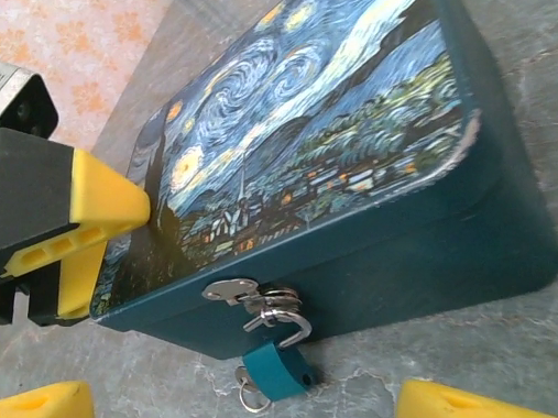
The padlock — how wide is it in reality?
Close to 24 mm.

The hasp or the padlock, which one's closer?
I'd say the hasp.

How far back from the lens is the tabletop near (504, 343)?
Depth: 136 mm.

